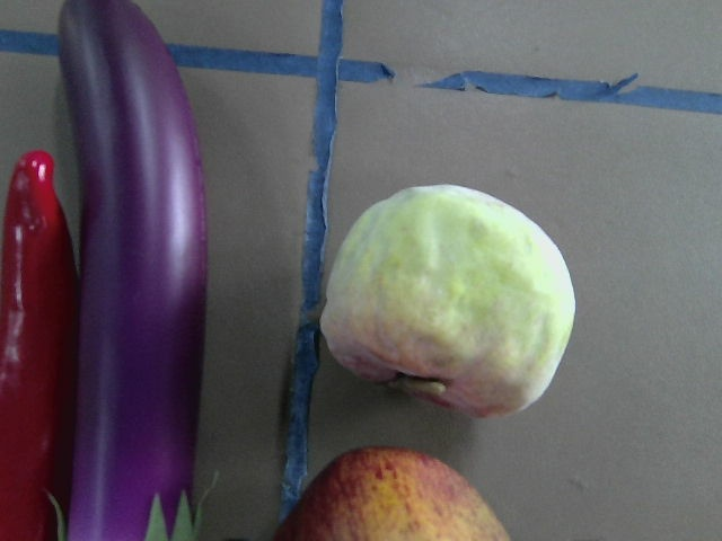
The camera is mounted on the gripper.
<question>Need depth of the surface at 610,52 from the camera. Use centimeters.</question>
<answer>23.9 cm.</answer>
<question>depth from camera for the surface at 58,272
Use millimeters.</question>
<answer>177 mm.</answer>
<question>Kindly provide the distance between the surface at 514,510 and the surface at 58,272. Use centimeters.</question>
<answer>18.7 cm.</answer>
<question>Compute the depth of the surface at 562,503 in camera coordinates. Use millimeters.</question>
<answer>201 mm.</answer>
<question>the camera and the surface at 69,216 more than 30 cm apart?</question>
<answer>Nope.</answer>
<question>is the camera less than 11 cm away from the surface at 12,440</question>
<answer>Nope.</answer>
